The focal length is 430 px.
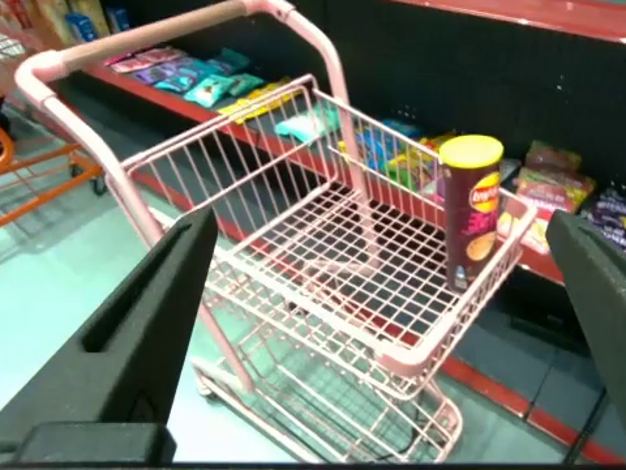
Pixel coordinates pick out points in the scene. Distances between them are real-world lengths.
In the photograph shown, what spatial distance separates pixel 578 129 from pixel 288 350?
0.91 metres

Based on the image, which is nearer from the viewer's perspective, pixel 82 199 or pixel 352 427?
pixel 352 427

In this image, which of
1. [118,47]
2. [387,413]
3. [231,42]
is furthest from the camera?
[231,42]

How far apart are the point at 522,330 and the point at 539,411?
8.21 inches

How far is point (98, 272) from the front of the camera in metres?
1.57

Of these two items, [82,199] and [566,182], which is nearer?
[566,182]

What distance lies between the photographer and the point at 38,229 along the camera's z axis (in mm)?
1777

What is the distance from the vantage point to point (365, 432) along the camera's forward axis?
1.01 m

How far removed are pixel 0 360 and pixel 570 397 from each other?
1609mm

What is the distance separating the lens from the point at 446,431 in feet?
3.05

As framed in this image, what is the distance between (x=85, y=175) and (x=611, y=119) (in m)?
1.87

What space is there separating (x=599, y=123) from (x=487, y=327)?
0.57 m

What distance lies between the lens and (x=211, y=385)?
41.89 inches

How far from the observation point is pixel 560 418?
3.003 feet

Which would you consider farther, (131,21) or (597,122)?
(131,21)

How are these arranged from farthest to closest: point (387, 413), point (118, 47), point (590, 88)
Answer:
point (387, 413) > point (590, 88) > point (118, 47)

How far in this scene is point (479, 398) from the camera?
1.06 m

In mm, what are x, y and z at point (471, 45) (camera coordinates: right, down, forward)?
(353, -419, 911)

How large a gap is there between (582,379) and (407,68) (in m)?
0.88

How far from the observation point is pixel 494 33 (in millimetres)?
866

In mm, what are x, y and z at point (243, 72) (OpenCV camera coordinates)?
(-215, -518, 1396)

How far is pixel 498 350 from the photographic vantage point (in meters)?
1.05

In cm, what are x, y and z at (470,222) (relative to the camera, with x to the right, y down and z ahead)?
(19.5, -1.4, 50.5)
